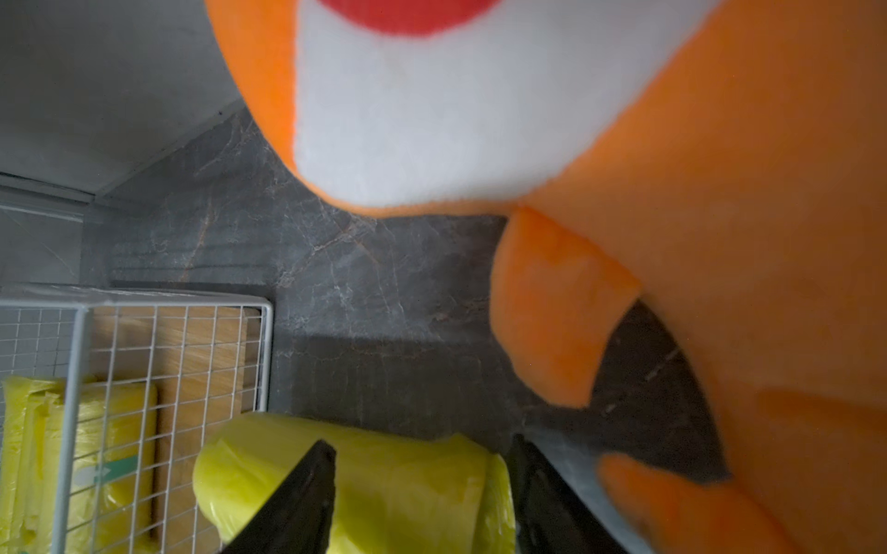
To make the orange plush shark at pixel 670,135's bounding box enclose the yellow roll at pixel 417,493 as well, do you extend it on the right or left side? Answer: left
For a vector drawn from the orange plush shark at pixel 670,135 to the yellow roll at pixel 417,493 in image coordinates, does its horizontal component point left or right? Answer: left
